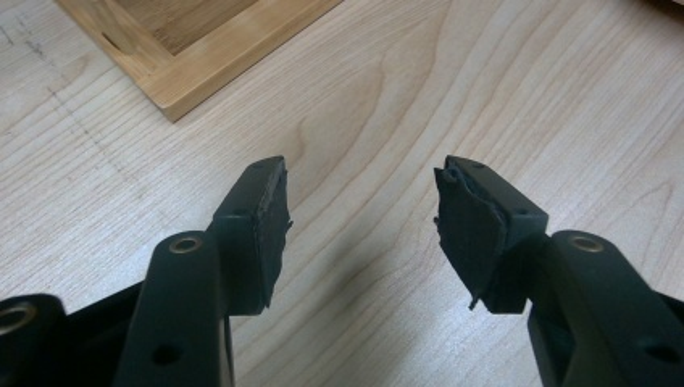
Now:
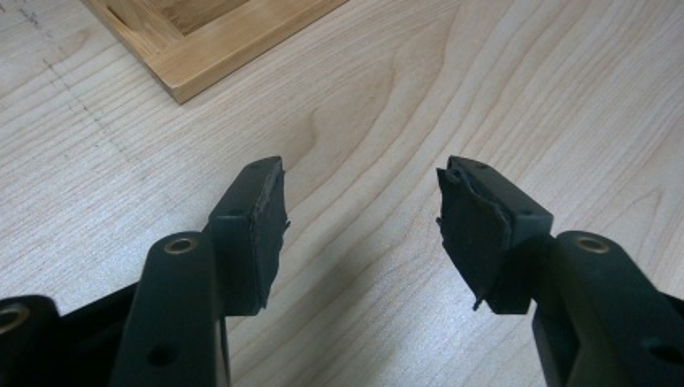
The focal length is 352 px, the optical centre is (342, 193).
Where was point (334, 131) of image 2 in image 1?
[323, 140]
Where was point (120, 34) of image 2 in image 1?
[114, 59]
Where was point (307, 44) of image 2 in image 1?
[295, 53]
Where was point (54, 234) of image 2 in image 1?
[60, 253]
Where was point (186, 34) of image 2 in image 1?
[175, 54]
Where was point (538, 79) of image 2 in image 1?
[535, 72]
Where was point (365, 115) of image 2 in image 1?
[353, 121]
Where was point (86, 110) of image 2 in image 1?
[86, 133]
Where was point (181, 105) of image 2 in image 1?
[174, 123]
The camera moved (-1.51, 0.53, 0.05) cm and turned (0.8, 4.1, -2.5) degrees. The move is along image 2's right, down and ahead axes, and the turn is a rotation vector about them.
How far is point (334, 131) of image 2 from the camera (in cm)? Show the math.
Match in image 1: (323, 140)
Lens distortion: small
Corrected for the turn = (323, 140) rotated by (-0.8, -4.1, 2.5) degrees = (300, 143)
Shift in x = 300 - 334 = -34 px
Pixels from centre = 300 - 342 = -42 px
Depth = (focal length * move right - pixels from centre * move ahead) / shift = (352 * (-1.51) - (-42) * 0.05) / (-34) = (-531.52 - (-2.1)) / (-34) = -529.42 / (-34) = 15.6 cm
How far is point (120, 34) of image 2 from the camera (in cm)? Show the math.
Match in image 1: (114, 59)
Lens distortion: small
Corrected for the turn = (114, 59) rotated by (-0.8, -4.1, 2.5) degrees = (84, 47)
Shift in x = 84 - 120 = -36 px
Pixels from centre = 84 - 342 = -258 px
Depth = (focal length * move right - pixels from centre * move ahead) / shift = (352 * (-1.51) - (-258) * 0.05) / (-36) = (-531.52 - (-12.9)) / (-36) = -518.62 / (-36) = 14.4 cm
